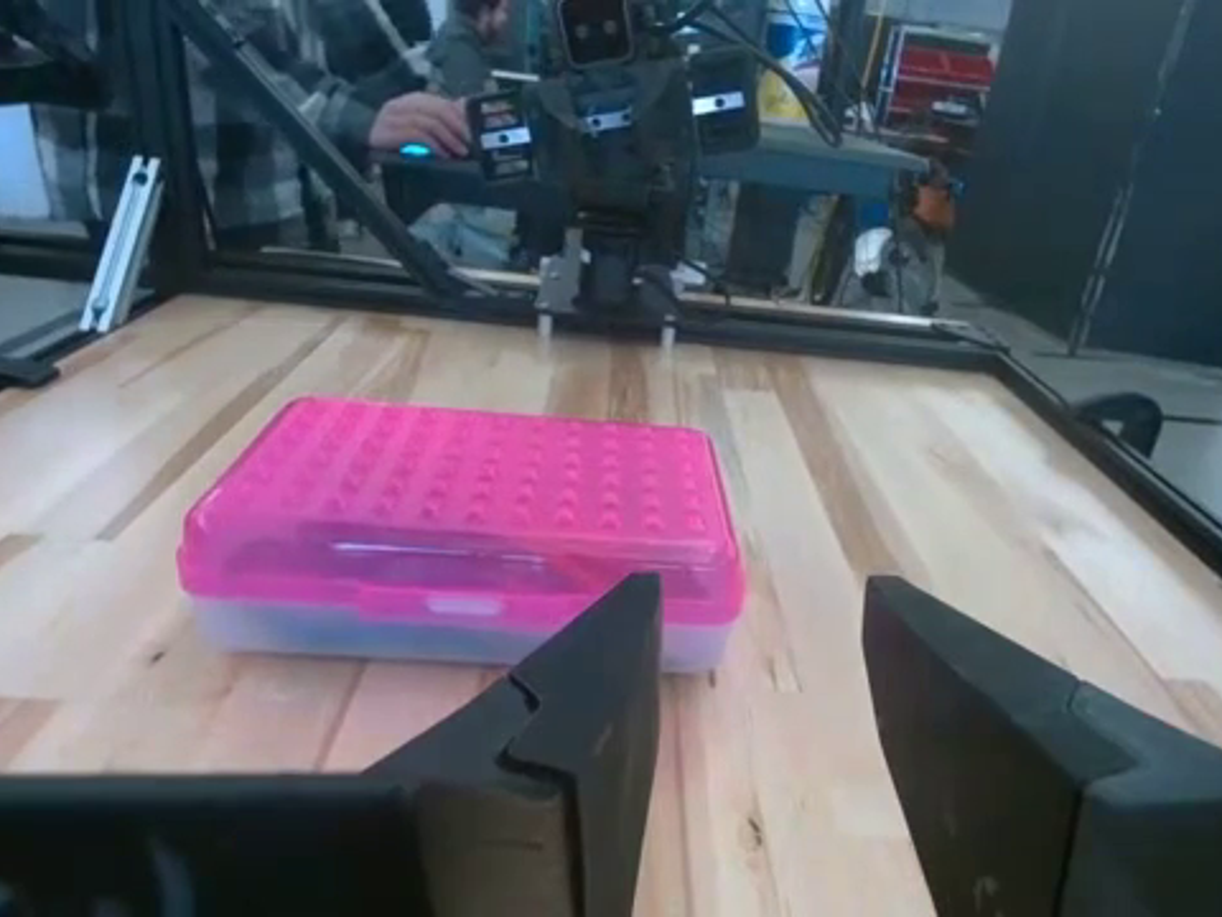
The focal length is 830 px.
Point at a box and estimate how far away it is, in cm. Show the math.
Position in the image: (411, 533)
Edge pixels: (186, 519), (737, 548)
Size in pixels = sqrt((737 - 186)^2 + (548 - 519)^2) = 552 px
True size ≈ 20.2 cm
Depth = focal length * true size / size in pixels = 830 * 20.2 / 552 = 30.4 cm
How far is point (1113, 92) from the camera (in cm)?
373.3
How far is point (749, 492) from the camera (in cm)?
49.9
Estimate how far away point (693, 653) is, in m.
0.328
